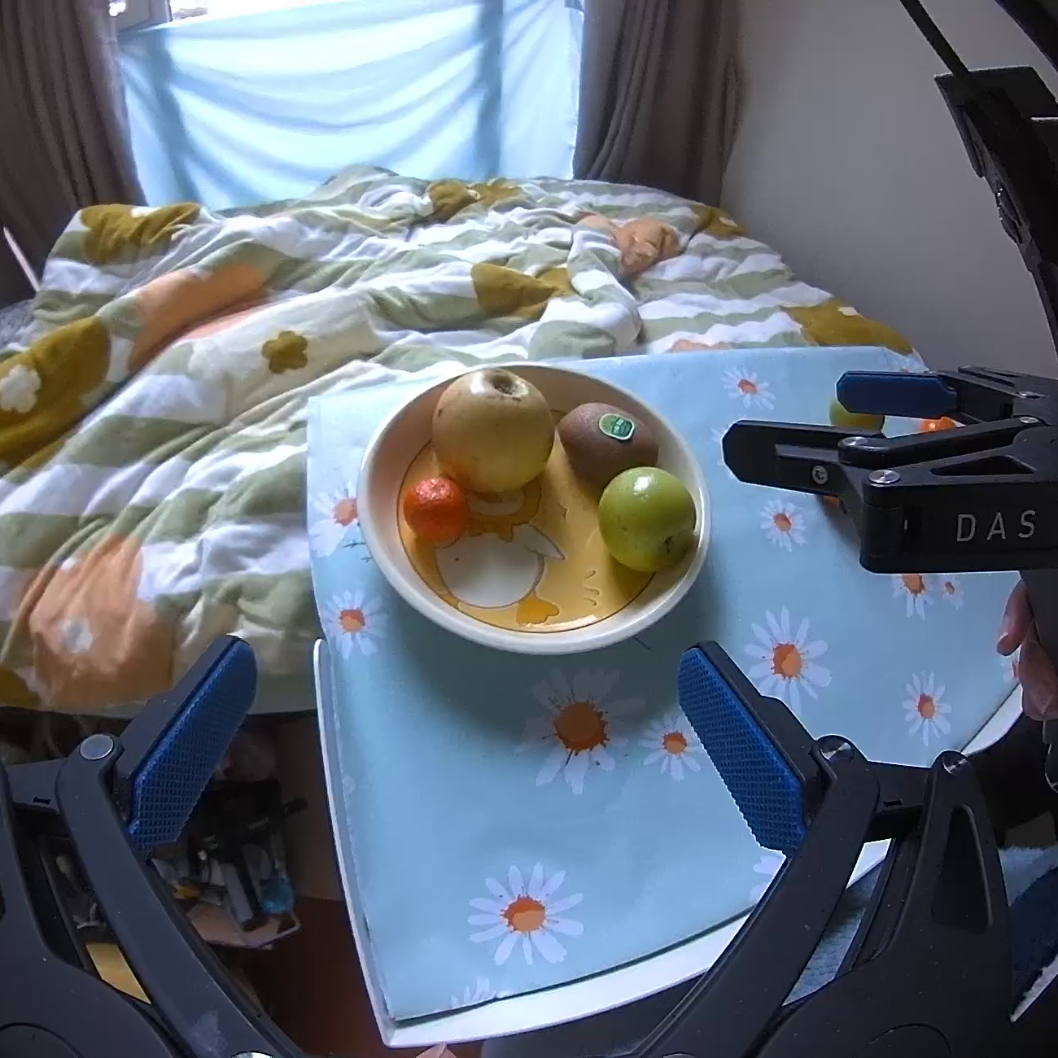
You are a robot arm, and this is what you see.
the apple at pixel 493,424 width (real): 0.07 metres
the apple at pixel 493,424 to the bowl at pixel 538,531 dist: 0.07 metres
